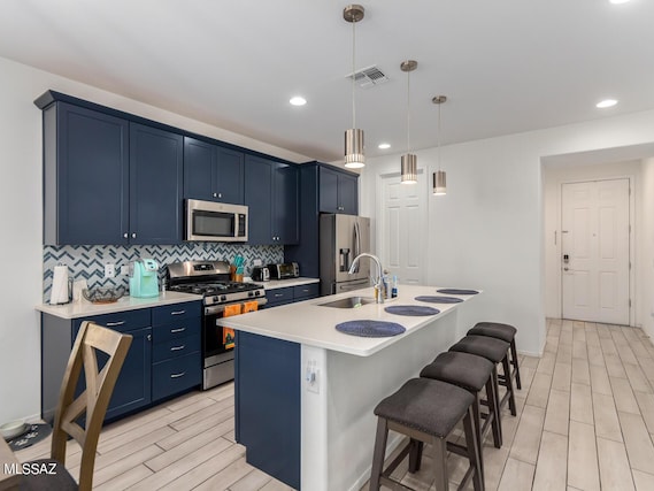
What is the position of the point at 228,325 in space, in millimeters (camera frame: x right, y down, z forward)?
(-578, 470, 2048)

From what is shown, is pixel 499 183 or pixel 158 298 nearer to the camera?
pixel 158 298

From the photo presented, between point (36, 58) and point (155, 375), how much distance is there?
2543 mm

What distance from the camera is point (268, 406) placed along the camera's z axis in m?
1.99

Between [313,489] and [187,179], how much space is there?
284 cm

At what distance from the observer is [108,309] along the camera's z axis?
2.54 meters

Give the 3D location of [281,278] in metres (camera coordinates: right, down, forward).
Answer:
(-0.60, 0.44, 4.60)

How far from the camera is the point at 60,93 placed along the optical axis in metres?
2.53

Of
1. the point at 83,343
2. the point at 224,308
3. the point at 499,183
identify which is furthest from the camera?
the point at 499,183

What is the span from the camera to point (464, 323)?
4648mm

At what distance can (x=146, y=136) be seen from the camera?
3.12m

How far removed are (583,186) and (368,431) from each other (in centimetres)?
590

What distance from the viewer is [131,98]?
10.6 feet

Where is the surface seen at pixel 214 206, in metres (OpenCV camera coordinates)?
(-1.17, -0.41, 3.64)

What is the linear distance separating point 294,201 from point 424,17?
3.00 m

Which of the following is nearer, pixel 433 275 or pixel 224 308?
pixel 224 308

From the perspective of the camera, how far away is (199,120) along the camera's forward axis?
3.82 metres

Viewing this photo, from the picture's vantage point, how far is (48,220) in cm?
268

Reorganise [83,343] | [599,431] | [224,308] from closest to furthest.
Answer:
[83,343] → [599,431] → [224,308]

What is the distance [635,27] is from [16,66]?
4249 millimetres

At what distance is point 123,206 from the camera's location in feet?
9.69

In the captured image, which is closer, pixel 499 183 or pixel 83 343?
pixel 83 343

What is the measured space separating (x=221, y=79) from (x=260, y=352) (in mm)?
2185
